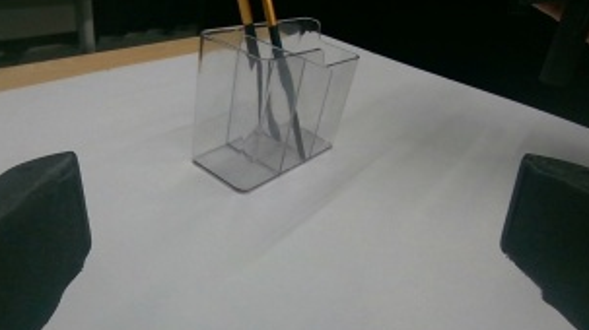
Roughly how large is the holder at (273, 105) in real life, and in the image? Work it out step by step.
Real span ≈ 13.1 cm
Edge pixels: (269, 179), (282, 21)
Span in pixels = sqrt((282 - 269)^2 + (179 - 21)^2) = 159 px
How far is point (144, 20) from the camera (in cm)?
258.8
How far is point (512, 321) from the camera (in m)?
0.250
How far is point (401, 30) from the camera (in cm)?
119.0
